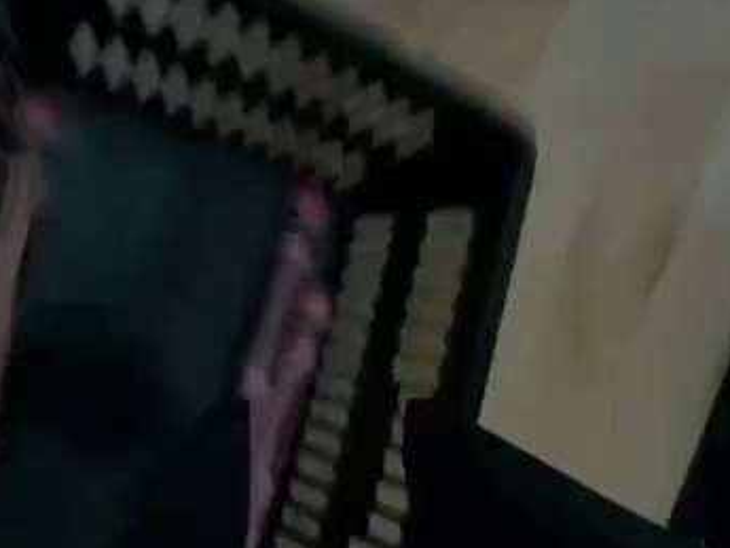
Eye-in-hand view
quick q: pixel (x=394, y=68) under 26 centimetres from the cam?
yes

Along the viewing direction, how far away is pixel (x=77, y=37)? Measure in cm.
13.1 centimetres or so.

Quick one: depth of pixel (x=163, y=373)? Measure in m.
0.158 metres.

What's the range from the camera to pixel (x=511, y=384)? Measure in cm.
Looks like 22.6 centimetres.

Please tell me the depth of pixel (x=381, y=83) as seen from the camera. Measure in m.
Roughly 0.143 metres.

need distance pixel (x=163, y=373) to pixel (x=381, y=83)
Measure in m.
~0.082 metres

